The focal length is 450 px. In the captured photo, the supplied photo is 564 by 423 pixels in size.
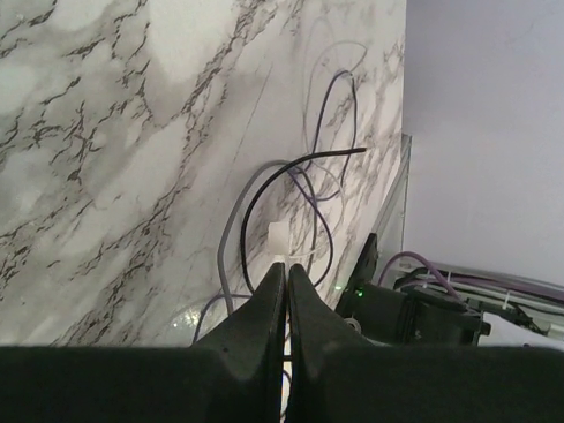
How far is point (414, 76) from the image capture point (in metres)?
0.65

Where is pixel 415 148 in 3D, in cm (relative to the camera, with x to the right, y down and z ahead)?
(21.6, -10.2, 72.3)

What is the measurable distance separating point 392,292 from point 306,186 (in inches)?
8.46

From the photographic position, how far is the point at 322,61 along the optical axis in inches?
12.71

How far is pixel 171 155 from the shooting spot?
7.59 inches

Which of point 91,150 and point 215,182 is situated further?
point 215,182

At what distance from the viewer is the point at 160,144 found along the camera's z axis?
0.19 metres

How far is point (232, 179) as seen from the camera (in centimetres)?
24.2

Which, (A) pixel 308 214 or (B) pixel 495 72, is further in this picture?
(B) pixel 495 72

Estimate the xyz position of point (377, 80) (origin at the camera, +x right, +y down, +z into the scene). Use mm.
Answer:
(99, -135, 462)

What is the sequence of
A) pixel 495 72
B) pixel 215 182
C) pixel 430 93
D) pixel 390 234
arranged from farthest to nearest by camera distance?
pixel 390 234, pixel 430 93, pixel 495 72, pixel 215 182

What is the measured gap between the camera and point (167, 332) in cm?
21.6

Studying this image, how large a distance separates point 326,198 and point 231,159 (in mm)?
164

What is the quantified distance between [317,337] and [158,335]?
145mm

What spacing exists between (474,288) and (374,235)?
370 millimetres

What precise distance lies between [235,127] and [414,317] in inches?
12.74

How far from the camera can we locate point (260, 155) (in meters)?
0.27

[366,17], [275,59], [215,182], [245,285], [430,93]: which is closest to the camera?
[215,182]

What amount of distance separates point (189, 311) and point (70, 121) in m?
0.12

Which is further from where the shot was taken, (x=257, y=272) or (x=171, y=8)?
(x=257, y=272)

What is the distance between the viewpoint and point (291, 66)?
27.9 cm

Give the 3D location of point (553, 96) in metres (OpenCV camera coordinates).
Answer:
(0.361, -0.154, 0.588)

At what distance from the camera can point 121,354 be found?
3.4 centimetres
